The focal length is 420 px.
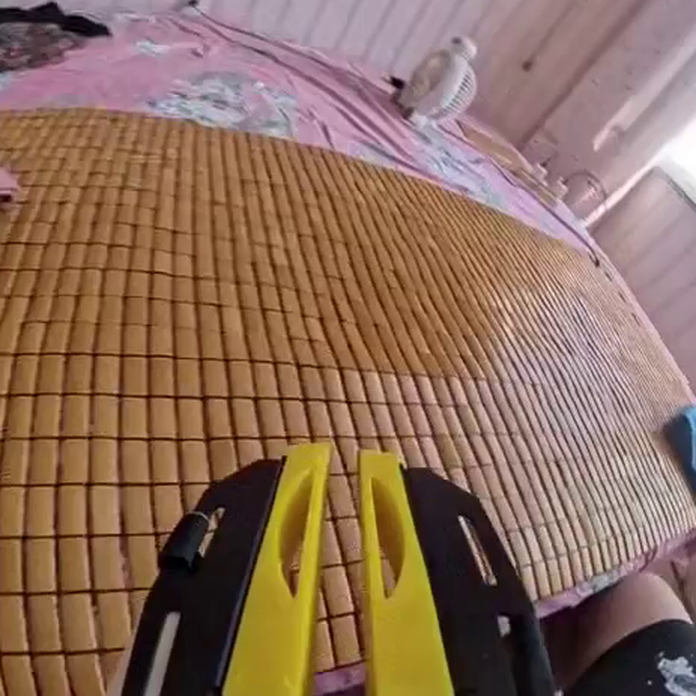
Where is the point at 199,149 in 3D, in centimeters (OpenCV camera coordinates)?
(-21.8, -30.5, 59.2)

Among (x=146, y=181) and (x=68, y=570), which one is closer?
(x=68, y=570)

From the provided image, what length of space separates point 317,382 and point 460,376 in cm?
18.5

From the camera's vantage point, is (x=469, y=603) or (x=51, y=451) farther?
(x=51, y=451)

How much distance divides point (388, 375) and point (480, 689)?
0.384m

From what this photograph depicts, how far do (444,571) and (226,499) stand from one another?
5.3 cm

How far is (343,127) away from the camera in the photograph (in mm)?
881

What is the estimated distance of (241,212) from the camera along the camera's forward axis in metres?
0.516

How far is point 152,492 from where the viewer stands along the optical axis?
0.863ft

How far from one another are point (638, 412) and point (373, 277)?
21.61 inches

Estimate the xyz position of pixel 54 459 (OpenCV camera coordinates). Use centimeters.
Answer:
(-20.3, 6.6, 24.4)

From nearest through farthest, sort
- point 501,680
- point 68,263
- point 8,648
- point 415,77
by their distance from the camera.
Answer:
point 501,680
point 8,648
point 68,263
point 415,77

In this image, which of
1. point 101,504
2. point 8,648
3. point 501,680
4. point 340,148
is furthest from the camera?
point 340,148

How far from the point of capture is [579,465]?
1.590ft

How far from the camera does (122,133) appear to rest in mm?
551

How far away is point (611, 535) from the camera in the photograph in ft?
1.416

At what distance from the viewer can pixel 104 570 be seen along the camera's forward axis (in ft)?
0.696

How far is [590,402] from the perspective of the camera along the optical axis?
594mm

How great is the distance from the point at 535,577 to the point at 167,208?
563mm

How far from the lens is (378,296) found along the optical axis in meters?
0.517

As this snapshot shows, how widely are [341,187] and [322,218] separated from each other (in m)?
0.122

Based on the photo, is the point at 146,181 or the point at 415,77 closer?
the point at 146,181

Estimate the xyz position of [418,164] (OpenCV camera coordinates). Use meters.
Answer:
(0.152, -0.412, 0.910)
